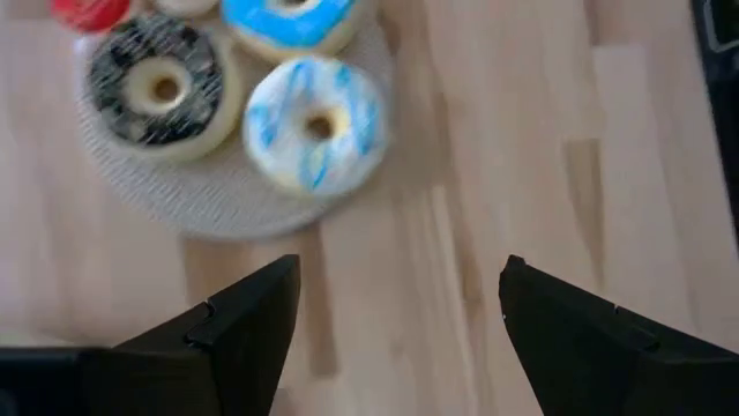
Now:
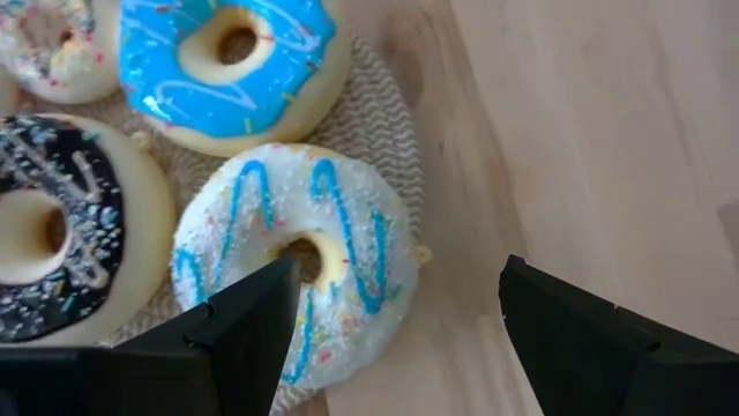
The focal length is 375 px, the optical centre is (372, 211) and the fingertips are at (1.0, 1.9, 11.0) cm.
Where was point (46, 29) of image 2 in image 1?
out of view
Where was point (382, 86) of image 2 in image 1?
[376, 38]
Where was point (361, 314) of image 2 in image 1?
[356, 154]
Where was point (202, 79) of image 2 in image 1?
[276, 11]
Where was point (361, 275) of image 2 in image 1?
[358, 132]
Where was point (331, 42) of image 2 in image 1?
[354, 3]
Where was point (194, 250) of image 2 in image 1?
[263, 107]
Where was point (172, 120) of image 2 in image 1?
[257, 31]
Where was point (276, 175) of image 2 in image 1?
[316, 71]
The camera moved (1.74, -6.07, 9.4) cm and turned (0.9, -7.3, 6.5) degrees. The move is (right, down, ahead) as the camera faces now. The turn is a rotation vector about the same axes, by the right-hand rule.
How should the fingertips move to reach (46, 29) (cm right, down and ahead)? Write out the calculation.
Match in image 1: out of view, so can't triangulate
Depth ≈ 13.1 cm
Right of the camera = (x − centre x) × depth ÷ focal length = (46 − 372) × 13.1 ÷ 375 = -11.4 cm
Down from the camera = (y − centre y) × depth ÷ focal length = (29 − 211) × 13.1 ÷ 375 = -6.4 cm
Offset = (right, down, depth) − fingertips = (-11.4, -6.4, 13.1) − (1.0, 1.9, 11.0) = (-12.4, -8.3, 2.1) cm
Between the fingers? no
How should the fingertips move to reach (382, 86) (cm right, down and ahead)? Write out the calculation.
Match in image 1: (376, 38)
Lens distortion: small
Without the rotation = (376, 38) rotated by (-0.9, 7.3, -6.5) degrees = (404, 42)
Disparity in y = 42 − 86 = -44 px
Pixels from centre = 42 − 211 = -169 px
Depth = (focal length × move down − pixels from centre × move ahead) ÷ disparity = (375 × (-6.07) − (-169) × 9.4) ÷ (-44) = (-2276.25 − (-1588.6)) ÷ (-44) = -687.65 ÷ (-44) = 15.6 cm
Right of the camera = (x − centre x) × depth ÷ focal length = (382 − 372) × 15.6 ÷ 375 = 0.4 cm
Down from the camera = (y − centre y) × depth ÷ focal length = (86 − 211) × 15.6 ÷ 375 = -5.2 cm
Offset = (right, down, depth) − fingertips = (0.4, -5.2, 15.6) − (1.0, 1.9, 11.0) = (-0.6, -7.1, 4.6) cm
Between the fingers? no
